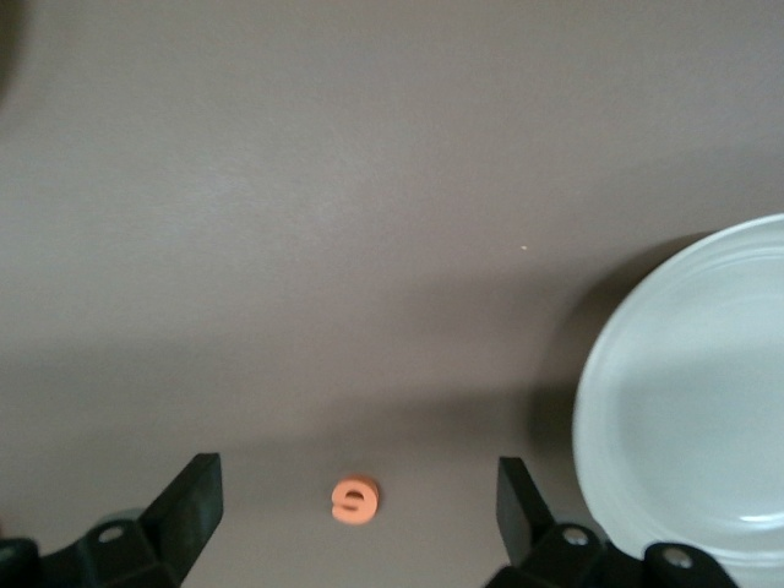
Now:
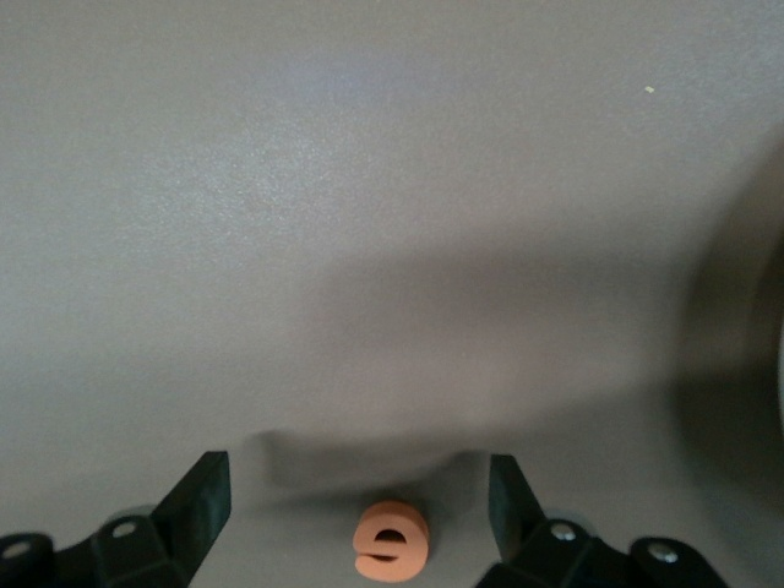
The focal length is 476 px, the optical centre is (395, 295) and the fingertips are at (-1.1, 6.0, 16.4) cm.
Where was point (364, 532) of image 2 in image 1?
[339, 491]
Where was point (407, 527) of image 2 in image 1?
[365, 489]
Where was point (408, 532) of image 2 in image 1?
[365, 492]
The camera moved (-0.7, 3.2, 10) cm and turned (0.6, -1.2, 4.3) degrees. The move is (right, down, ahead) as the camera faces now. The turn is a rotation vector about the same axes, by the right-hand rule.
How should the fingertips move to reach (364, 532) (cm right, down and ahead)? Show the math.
In image 1: (339, 491)
Lens distortion: small
Corrected for the turn = (339, 491) rotated by (-0.6, 1.2, -4.3) degrees = (364, 500)
Parallax in y = 500 - 532 = -32 px
Pixels from centre = 500 - 295 = 205 px
Depth = (focal length * move down - pixels from centre * move ahead) / parallax = (476 * 3.2 - 205 * 10) / (-32) = (1523.2 - 2050) / (-32) = -526.8 / (-32) = 16.5 cm
Right of the camera = (x - centre x) * depth / focal length = (364 - 395) * 16.5 / 476 = -1.1 cm
Down from the camera = (y - centre y) * depth / focal length = (532 - 295) * 16.5 / 476 = 8.2 cm
Offset = (right, down, depth) - fingertips = (-1.1, 8.2, 16.5) - (-1.1, 6.0, 16.4) = (0.0, 2.2, 0.1) cm
Is that point where the fingertips would close? no
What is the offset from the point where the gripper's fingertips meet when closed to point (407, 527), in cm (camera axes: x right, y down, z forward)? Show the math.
In image 1: (365, 489)
Lens distortion: small
Corrected for the turn = (365, 489) rotated by (-0.6, 1.2, -4.3) degrees = (390, 496)
Parallax in y = 496 - 527 = -31 px
Pixels from centre = 496 - 295 = 201 px
Depth = (focal length * move down - pixels from centre * move ahead) / parallax = (476 * 3.2 - 201 * 10) / (-31) = (1523.2 - 2010) / (-31) = -486.8 / (-31) = 15.7 cm
Right of the camera = (x - centre x) * depth / focal length = (407 - 395) * 15.7 / 476 = 0.4 cm
Down from the camera = (y - centre y) * depth / focal length = (527 - 295) * 15.7 / 476 = 7.7 cm
Offset = (right, down, depth) - fingertips = (0.4, 7.7, 15.7) - (-1.1, 6.0, 16.4) = (1.5, 1.7, -0.7) cm
Is that point where the fingertips would close? maybe
